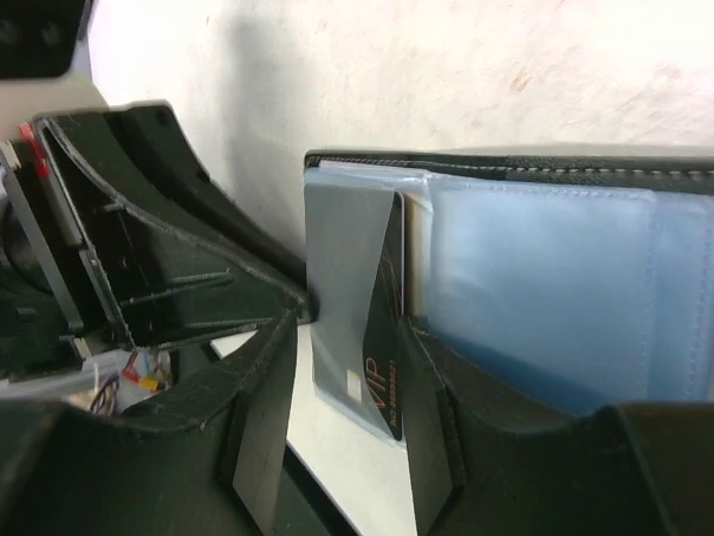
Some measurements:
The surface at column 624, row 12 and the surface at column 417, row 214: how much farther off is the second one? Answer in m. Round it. 0.04 meters
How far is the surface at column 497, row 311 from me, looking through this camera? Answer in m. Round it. 0.12 meters
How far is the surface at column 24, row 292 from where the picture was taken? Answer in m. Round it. 0.23 meters
